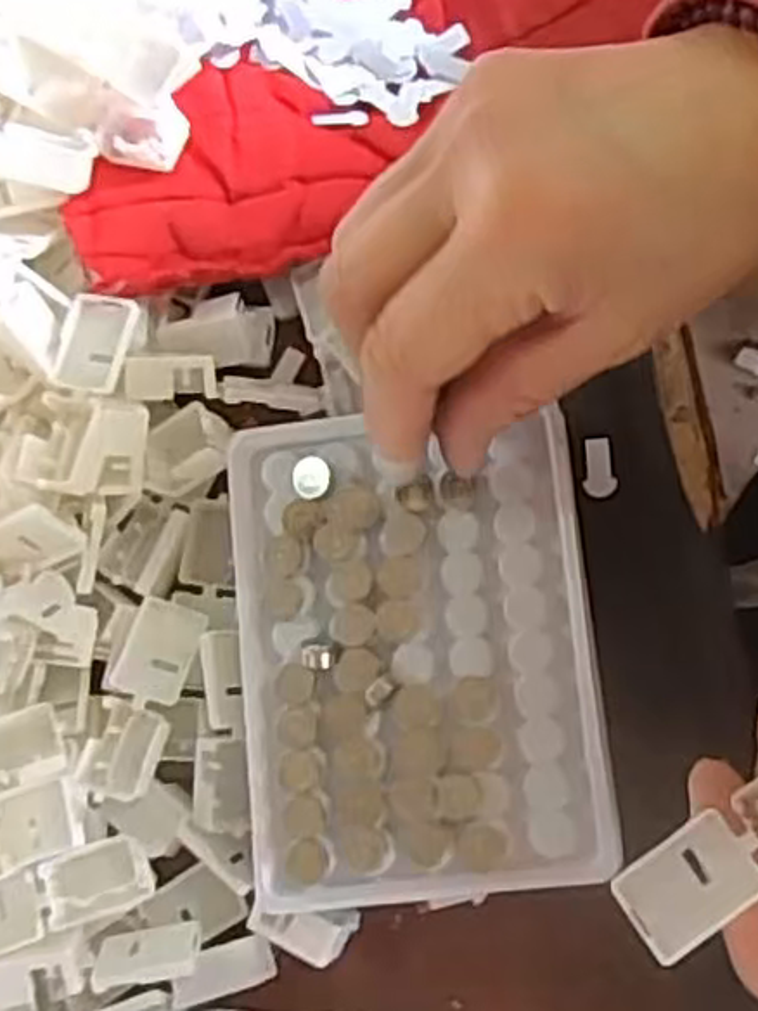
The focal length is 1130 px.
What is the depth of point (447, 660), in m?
0.296
